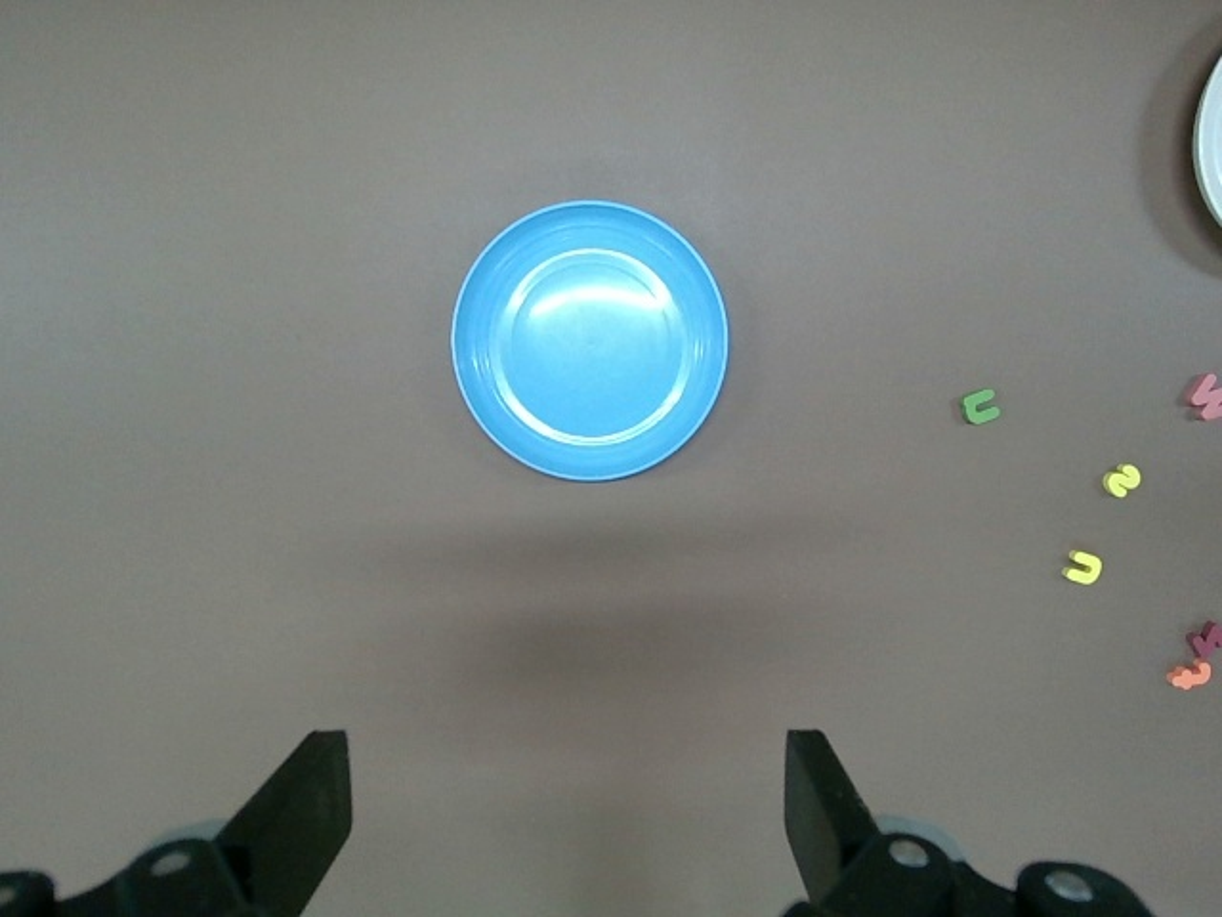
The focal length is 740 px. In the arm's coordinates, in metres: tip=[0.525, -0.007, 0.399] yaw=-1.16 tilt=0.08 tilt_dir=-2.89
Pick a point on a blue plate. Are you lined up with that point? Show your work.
Blue plate: at (589, 342)
Going straight down, the gripper lands at: (609, 462)
Offset right in the image ≈ -0.014 m
Offset up in the image ≈ 0.087 m
Image right, in the arm's axes = (cos(yaw), sin(yaw)) = (cos(-1.16), sin(-1.16)) = (0.399, -0.917)
Image up, in the arm's axes = (-sin(yaw), cos(yaw)) = (0.917, 0.399)
Move = offset right × image right + offset up × image up = -0.014 × (0.399, -0.917) + 0.087 × (0.917, 0.399) = (0.074, 0.048) m
Goal = tip + move = (0.525, -0.007) + (0.074, 0.048) = (0.599, 0.041) m
Distance to move = √(0.074² + 0.048²) = 0.088 m
Lined up (within 0.02 m)? 0.088 ≥ 0.02, so no
